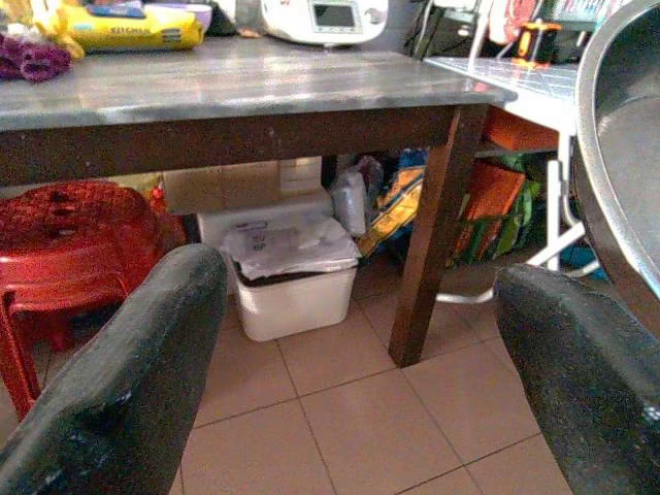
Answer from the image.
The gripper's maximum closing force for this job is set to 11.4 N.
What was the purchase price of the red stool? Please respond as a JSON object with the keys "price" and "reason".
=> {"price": null, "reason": "The purchase price cannot be determined from the photo."}
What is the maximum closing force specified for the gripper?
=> 11.4 N
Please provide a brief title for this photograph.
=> View Beneath a Kitchen Table
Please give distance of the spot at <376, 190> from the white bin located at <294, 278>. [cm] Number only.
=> 36.2
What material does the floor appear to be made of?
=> Tiles, possibly ceramic
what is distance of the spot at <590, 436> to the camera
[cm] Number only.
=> 6.7
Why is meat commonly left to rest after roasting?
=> Resting allows the juices to redistribute, so that less liquid is lost when the meat is carved.
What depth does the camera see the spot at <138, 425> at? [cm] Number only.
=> 6.0
